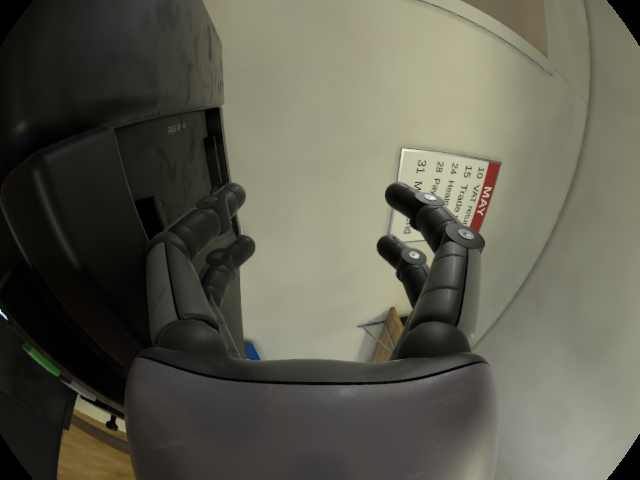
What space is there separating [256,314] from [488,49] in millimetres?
1336

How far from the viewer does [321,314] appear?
956 millimetres

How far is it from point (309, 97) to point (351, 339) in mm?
1118

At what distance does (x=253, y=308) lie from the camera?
0.88m

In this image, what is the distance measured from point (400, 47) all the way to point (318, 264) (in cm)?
72.7

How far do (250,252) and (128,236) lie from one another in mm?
83

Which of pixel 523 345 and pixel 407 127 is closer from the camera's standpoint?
pixel 407 127

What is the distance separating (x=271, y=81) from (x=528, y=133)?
96.3 cm

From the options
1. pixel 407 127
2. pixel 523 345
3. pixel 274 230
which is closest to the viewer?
pixel 407 127

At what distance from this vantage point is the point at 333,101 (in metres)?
0.49

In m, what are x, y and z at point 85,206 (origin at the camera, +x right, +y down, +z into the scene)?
(-0.065, -0.009, 0.038)

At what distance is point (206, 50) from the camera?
0.16 meters

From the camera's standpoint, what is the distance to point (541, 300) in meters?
1.00

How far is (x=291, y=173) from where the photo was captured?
1.924 ft

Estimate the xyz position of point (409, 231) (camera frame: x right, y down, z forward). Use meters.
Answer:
(0.311, -0.030, 0.742)

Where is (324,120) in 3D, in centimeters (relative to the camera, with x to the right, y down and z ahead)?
(1.1, -30.1, 51.4)

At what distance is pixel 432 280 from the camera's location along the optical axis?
0.06m

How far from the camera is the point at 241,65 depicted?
40.2 cm

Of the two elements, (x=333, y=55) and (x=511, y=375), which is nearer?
(x=333, y=55)

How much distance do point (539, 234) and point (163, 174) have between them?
5.422 feet

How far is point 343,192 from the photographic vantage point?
2.095ft

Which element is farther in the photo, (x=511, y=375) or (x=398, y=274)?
(x=511, y=375)

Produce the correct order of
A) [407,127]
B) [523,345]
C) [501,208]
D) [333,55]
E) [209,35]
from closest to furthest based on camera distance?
[209,35] < [333,55] < [407,127] < [501,208] < [523,345]
